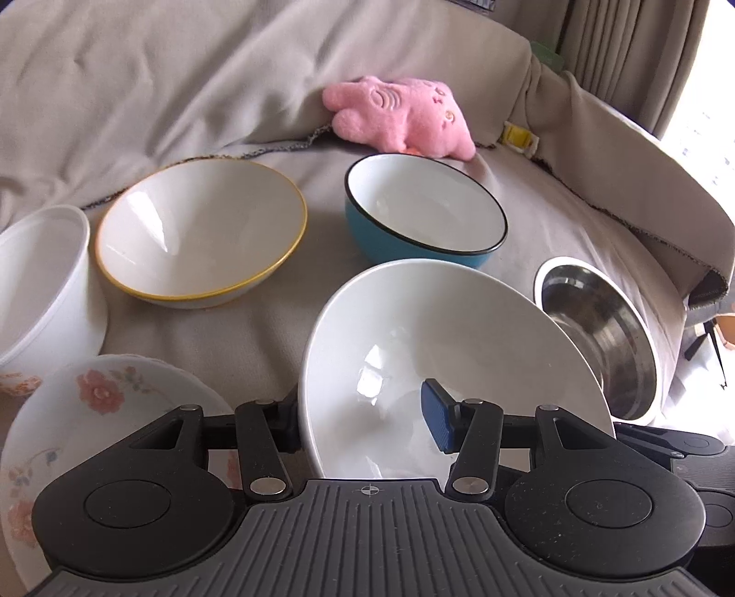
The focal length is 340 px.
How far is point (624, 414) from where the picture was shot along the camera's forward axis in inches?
8.81

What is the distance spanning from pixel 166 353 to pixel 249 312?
7.0 cm

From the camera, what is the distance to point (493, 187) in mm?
451

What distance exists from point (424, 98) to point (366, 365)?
17.01 inches

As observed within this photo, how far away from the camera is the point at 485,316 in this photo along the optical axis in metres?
0.180

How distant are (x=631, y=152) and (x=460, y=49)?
0.393 metres

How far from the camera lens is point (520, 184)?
1.677ft

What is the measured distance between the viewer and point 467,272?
0.175m

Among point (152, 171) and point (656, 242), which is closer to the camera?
point (152, 171)

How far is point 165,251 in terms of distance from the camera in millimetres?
234

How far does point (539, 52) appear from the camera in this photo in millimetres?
613

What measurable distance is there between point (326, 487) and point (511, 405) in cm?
14.4

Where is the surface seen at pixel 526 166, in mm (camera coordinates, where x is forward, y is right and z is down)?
(596, 312, -267)

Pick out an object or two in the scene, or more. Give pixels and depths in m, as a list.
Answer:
- grey cloth-covered sofa [229,92]: 0.339 m
- pink plush toy [399,120]: 0.427 m
- yellow-rimmed white bowl [201,234]: 0.255 m
- large white bowl [440,348]: 0.178 m
- floral plate [92,413]: 0.153 m
- steel bowl [602,340]: 0.283 m

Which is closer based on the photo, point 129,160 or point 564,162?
point 129,160

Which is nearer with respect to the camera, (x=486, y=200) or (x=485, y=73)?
(x=486, y=200)

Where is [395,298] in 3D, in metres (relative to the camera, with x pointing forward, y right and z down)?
(0.164, 0.013, -0.002)

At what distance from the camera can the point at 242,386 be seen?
0.210 m
